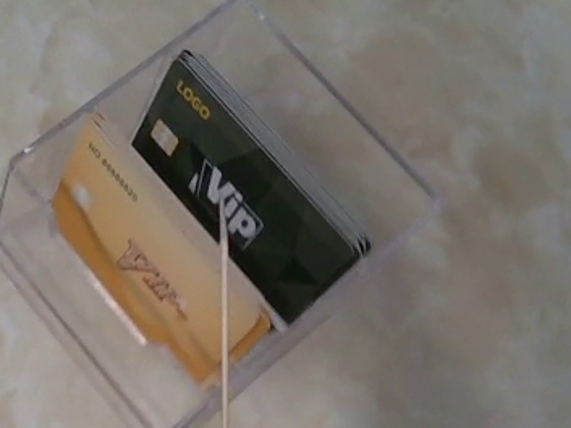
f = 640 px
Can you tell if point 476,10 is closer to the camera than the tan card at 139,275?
no
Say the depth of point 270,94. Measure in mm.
295 mm
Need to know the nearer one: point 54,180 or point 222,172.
point 222,172
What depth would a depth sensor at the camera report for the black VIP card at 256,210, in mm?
210 mm
